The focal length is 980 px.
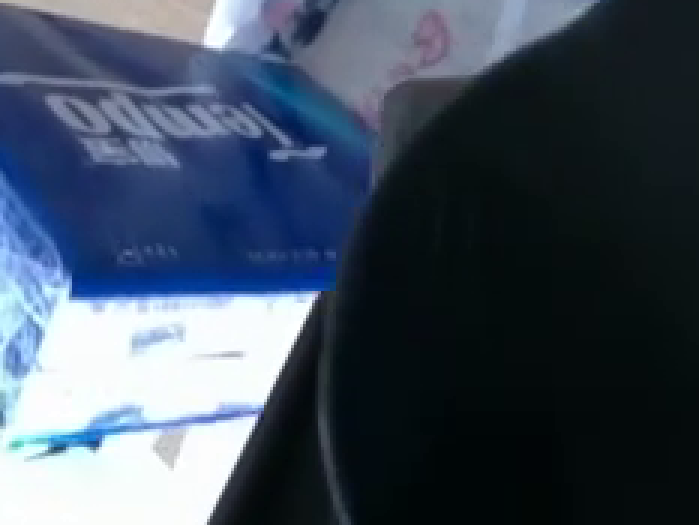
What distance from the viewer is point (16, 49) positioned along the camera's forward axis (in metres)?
0.277

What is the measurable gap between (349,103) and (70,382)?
186 mm

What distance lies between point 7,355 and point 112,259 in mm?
32

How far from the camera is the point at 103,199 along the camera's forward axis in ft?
0.742

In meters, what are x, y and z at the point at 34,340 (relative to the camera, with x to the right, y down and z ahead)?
(-0.065, 0.016, 0.209)

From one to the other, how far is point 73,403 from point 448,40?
0.602 ft

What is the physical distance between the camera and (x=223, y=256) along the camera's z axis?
0.228 metres

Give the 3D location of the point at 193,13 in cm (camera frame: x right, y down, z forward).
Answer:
(-6.8, -11.0, 45.3)

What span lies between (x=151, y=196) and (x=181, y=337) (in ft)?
0.114

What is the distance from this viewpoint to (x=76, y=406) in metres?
0.222

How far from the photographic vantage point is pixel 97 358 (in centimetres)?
21.7

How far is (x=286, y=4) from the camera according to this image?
370 mm

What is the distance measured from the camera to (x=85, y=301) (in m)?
0.206

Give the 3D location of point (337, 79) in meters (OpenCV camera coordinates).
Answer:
(-0.004, -0.069, 0.377)

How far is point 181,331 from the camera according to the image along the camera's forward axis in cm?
22.5

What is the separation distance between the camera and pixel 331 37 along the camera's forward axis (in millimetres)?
380
